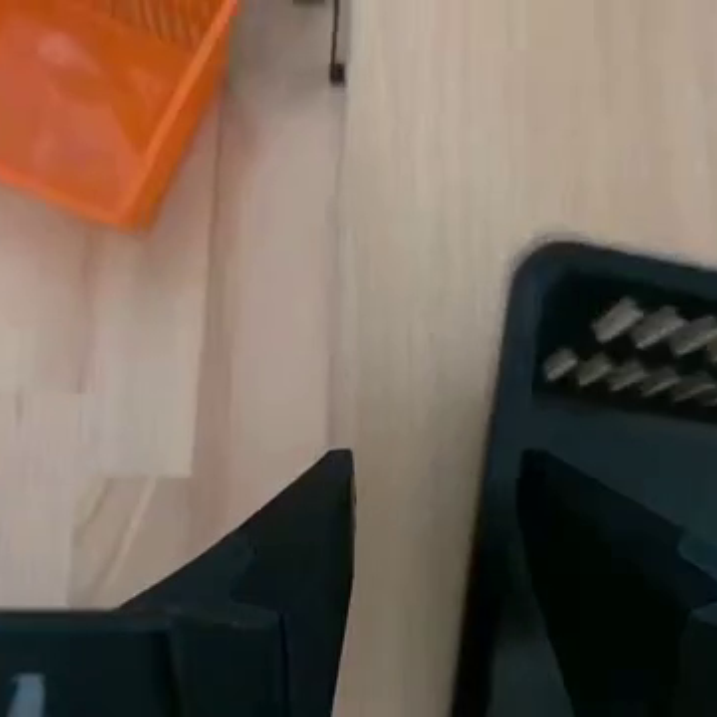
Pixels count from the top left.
From the fingertips, the distance to the orange basket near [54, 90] comes to 11.2 inches.
